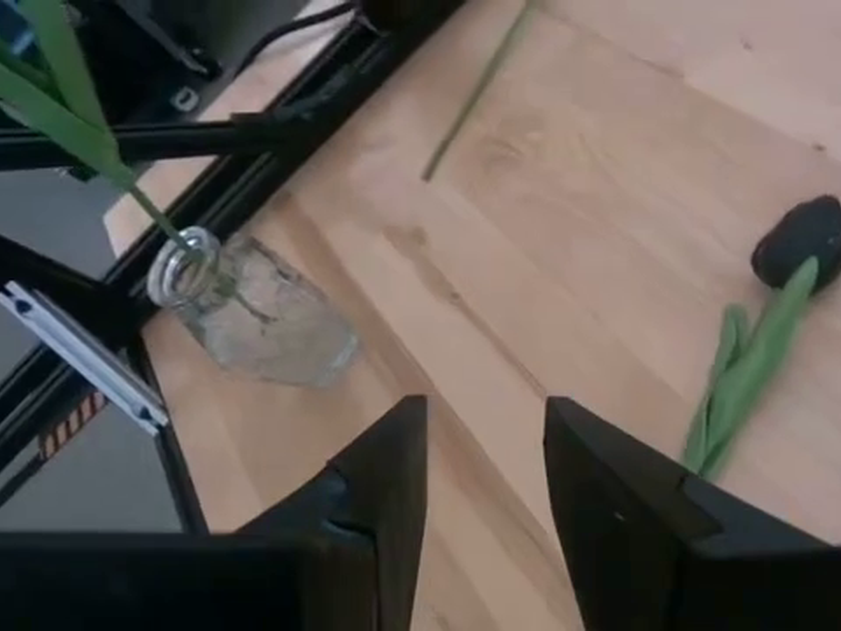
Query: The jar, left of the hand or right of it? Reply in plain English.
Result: Going by the photo, left.
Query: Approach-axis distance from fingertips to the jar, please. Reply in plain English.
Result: Approx. 19.0 centimetres.
